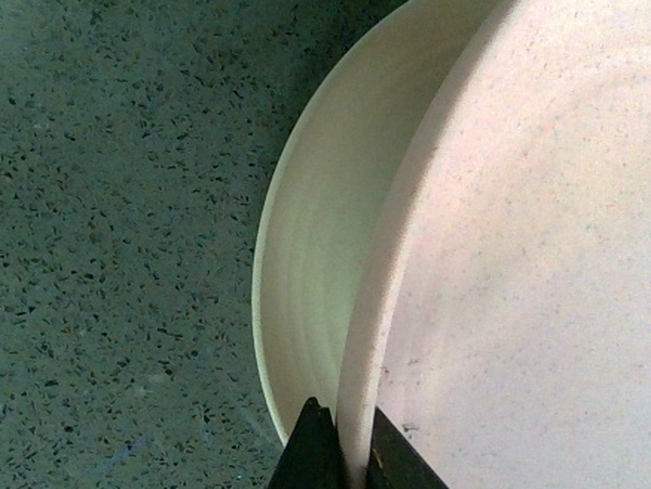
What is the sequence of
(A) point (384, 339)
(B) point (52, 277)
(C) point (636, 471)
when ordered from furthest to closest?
(B) point (52, 277), (C) point (636, 471), (A) point (384, 339)

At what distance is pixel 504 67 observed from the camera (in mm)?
113

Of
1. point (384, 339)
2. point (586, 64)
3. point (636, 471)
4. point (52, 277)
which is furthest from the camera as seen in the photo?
point (52, 277)

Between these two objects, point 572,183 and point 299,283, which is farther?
point 299,283

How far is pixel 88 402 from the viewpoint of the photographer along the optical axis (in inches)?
7.49

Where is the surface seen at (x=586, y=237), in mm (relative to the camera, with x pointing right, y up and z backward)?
(59, 1, -140)

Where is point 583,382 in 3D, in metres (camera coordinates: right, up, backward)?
(0.060, -0.033, -0.142)

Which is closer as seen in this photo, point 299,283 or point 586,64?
point 586,64

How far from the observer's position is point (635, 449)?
6.02 inches

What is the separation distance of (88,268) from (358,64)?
0.108m

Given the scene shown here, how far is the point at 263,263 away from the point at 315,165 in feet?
0.114

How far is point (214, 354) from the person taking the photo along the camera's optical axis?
7.98 inches

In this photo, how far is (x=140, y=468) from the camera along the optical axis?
0.195m

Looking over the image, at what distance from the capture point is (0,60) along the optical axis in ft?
0.609

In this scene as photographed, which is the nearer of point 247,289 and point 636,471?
point 636,471

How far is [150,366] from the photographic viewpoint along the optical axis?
196 mm

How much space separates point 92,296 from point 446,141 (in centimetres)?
14.6

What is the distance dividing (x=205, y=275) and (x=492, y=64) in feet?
0.442

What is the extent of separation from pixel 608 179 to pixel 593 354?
41mm

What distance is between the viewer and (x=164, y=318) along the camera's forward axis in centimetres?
19.8

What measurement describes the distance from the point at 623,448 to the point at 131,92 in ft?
0.585

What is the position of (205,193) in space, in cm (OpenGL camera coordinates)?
(-4.1, 1.7, -20.3)

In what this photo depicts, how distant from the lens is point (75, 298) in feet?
0.622
